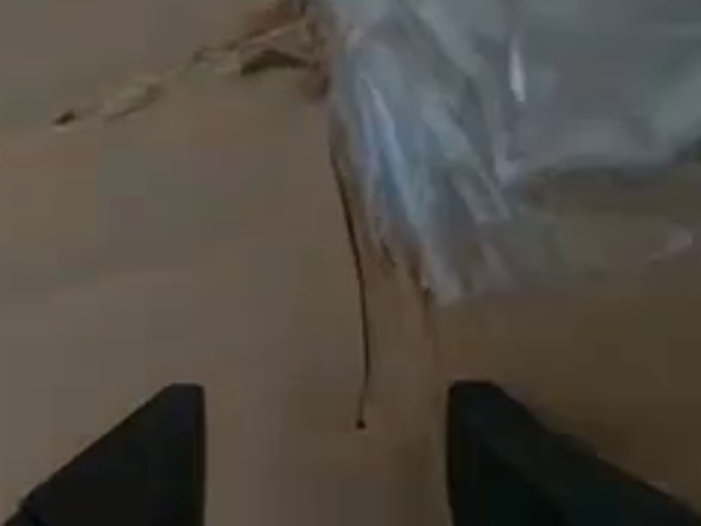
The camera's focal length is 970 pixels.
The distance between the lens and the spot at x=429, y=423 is 12.2 cm.
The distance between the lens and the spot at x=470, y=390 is 10.7 cm.
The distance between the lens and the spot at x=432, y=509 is 12.0 cm.
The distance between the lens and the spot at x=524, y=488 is 8.4 cm.
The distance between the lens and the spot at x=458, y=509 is 10.3 cm.
